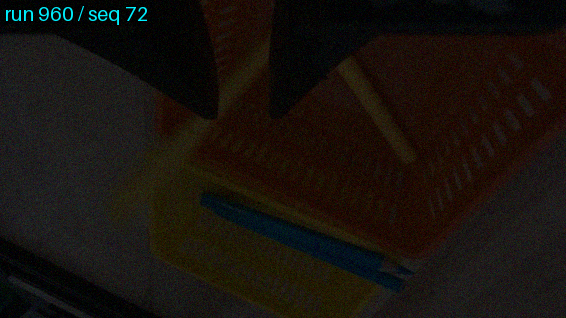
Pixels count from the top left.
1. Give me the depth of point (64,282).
0.484 m
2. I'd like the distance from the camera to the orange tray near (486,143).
0.142 m
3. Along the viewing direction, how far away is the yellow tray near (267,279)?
0.256 m
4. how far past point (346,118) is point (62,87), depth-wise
0.068 m
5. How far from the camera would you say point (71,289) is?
0.481 m
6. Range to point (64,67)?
0.251 m
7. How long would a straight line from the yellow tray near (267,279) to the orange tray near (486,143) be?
0.180 m
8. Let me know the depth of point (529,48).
0.134 m
